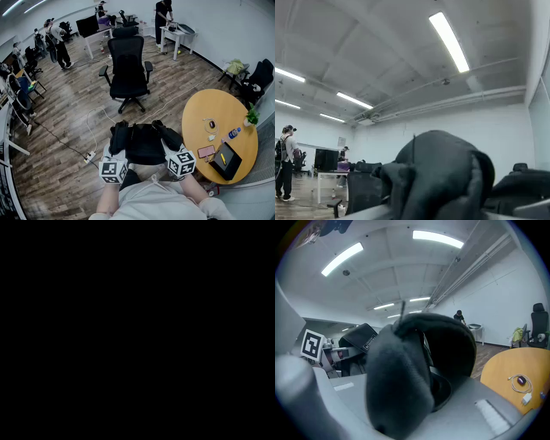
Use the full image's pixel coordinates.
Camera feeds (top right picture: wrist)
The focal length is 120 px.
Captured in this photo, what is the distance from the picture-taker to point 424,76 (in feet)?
12.593

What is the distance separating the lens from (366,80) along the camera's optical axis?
13.044 ft

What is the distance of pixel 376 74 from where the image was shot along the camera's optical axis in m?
3.993

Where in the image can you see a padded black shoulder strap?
[436, 193]

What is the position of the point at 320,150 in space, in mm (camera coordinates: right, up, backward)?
(-2234, -860, -2306)

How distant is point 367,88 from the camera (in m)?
4.632

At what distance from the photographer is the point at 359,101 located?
378.7cm

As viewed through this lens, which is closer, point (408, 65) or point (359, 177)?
point (359, 177)

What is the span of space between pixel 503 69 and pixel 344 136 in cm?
802.0

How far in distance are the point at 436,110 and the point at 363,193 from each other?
11.067 ft

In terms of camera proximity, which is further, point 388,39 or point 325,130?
point 325,130

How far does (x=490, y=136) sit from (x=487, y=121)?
0.440 metres

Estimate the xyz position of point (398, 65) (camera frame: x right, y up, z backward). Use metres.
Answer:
(-0.435, 1.371, -3.639)

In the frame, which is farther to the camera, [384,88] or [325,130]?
[325,130]

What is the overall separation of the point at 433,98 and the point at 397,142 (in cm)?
213.9

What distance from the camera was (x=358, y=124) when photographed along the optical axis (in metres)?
7.094

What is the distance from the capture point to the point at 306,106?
495.4 cm

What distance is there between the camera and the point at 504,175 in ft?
6.684
